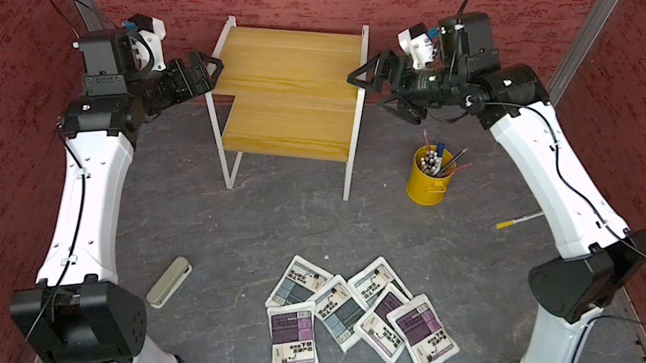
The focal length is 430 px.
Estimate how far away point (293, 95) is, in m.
0.798
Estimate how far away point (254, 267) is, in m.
0.927
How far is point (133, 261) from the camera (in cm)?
93.6
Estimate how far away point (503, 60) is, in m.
1.154
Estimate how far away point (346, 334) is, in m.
0.829
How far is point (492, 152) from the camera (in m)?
1.137
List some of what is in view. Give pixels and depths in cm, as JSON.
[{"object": "beige eraser block", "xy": [173, 280], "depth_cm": 87.2}]
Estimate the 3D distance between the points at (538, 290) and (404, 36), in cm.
42.4
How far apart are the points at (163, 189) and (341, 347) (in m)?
0.563
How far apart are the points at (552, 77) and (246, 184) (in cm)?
88.0
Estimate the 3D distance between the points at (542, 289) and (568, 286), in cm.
5.2
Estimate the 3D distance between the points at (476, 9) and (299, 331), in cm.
82.6
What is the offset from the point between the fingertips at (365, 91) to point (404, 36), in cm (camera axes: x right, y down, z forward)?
6.2, -8.8, -3.0
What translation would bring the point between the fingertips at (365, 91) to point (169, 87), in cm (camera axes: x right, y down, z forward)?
-31.1, 0.4, -8.0
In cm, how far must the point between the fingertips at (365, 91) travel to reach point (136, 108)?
36.8
